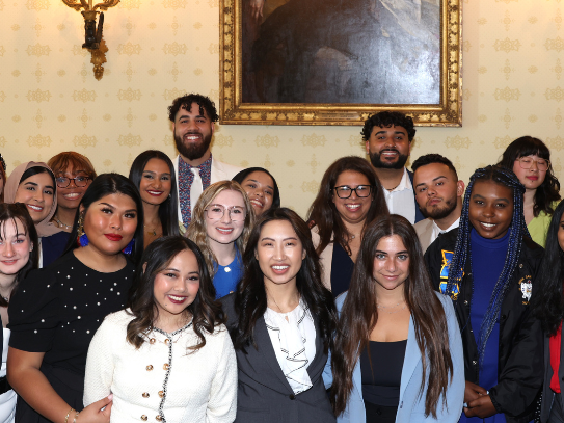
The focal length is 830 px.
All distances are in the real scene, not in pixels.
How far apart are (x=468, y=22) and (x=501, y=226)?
9.06ft

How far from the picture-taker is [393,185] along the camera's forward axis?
4.83 m

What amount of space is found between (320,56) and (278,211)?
9.54 feet

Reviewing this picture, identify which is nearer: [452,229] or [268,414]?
[268,414]

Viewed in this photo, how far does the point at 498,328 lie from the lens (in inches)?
134

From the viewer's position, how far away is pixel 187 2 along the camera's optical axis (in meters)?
6.05

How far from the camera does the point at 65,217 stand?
4632 millimetres

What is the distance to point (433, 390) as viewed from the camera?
3.07 meters

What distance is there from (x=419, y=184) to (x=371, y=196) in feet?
1.11

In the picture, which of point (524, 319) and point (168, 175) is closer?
point (524, 319)

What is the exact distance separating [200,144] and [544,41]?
103 inches

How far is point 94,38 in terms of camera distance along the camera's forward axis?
231 inches

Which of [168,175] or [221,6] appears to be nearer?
[168,175]

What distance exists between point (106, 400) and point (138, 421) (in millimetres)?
174

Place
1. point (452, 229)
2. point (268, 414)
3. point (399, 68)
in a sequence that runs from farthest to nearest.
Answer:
point (399, 68) > point (452, 229) > point (268, 414)

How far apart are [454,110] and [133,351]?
144 inches

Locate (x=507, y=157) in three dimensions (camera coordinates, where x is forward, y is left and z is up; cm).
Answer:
(466, -127, 30)

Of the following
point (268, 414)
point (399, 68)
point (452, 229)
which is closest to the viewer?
point (268, 414)

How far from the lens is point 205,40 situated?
239 inches

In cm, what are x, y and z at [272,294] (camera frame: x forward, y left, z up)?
(315, 4, -32)

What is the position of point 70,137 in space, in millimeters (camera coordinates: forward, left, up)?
(6178, 1570, 545)

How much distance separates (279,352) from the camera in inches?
119

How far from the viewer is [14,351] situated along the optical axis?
10.2 feet
